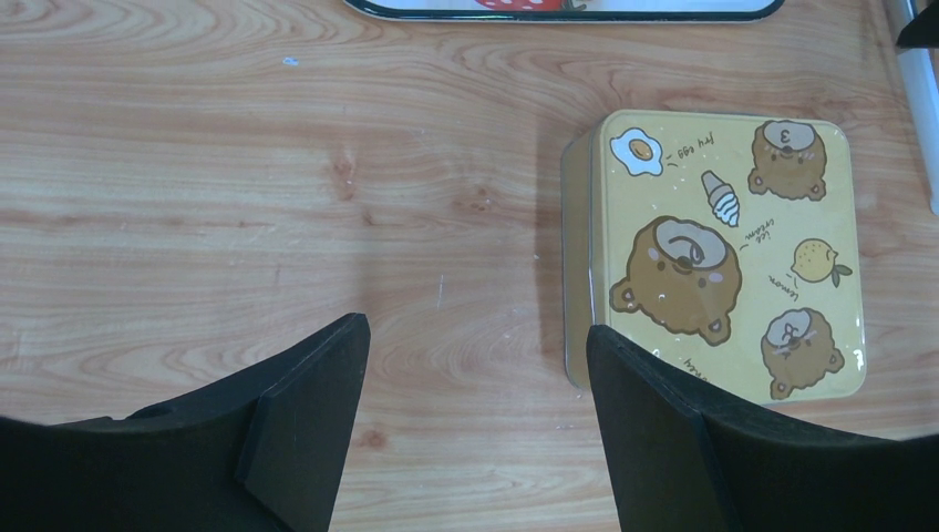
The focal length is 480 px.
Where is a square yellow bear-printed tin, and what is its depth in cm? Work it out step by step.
Position in the image: (712, 227)
Endpoints: (564, 257), (858, 257)
Span in the image = 858 - 564 = 294 px
Real span ≈ 19.4 cm
Depth = focal length × real span / span in the image = 480 × 19.4 / 294 = 31.7 cm
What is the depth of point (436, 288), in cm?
31.8
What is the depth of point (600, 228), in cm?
27.8
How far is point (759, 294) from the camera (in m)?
0.299
